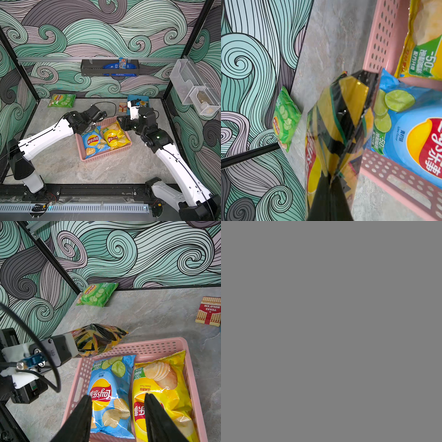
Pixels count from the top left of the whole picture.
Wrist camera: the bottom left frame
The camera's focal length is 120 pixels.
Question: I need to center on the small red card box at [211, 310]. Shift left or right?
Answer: right

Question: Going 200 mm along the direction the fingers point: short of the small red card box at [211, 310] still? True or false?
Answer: true

